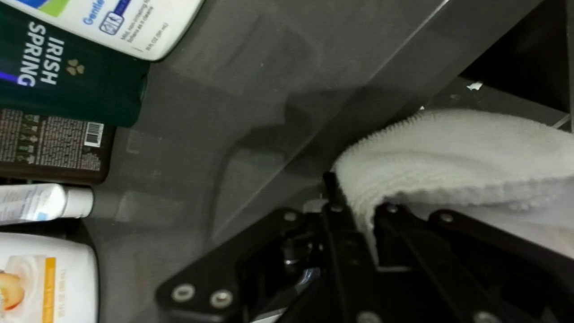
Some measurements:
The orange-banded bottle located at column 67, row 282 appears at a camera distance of 260 millimetres.
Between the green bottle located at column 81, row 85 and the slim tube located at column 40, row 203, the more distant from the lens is the slim tube.
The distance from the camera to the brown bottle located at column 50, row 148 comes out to 268 millimetres.
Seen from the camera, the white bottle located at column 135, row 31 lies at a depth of 233 millimetres.
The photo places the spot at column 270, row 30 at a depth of 189 millimetres.
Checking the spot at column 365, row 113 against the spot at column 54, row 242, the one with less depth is the spot at column 365, row 113.
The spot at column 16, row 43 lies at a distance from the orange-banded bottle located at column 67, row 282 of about 178 millimetres.
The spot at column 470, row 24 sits 139 millimetres from the camera.
